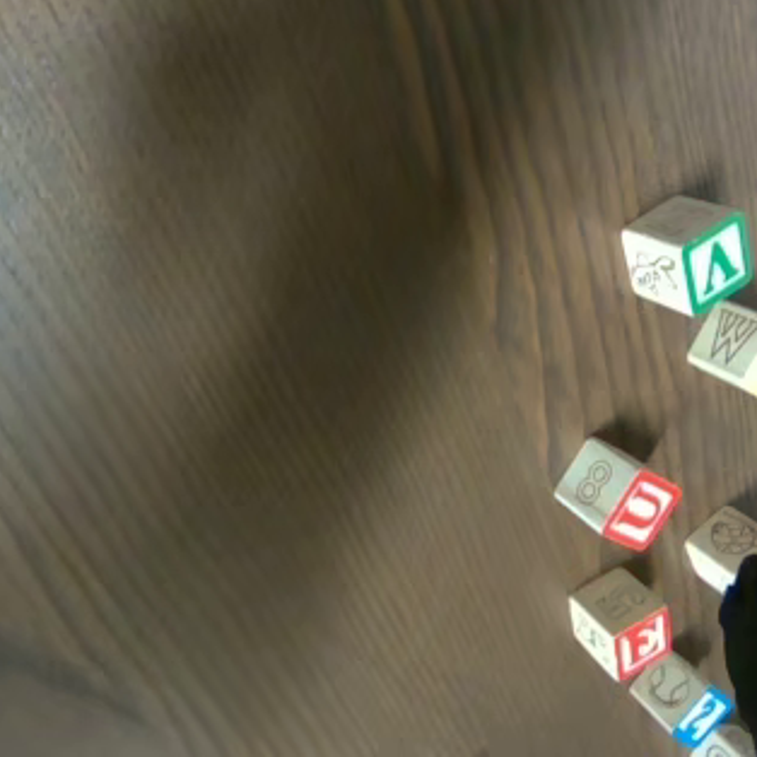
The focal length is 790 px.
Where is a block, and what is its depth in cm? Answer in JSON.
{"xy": [685, 239], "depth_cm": 27.5}
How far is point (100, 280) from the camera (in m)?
0.23
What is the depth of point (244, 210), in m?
0.24
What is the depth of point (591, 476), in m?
0.32
